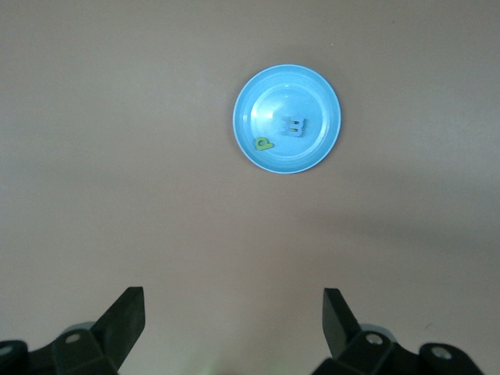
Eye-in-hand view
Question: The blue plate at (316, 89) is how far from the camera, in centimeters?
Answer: 56.2 centimeters

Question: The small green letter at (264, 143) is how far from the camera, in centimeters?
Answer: 59.4 centimeters

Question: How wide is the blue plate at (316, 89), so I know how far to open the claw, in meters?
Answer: 0.200 meters

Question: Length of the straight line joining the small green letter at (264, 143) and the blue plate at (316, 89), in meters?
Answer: 0.138 meters

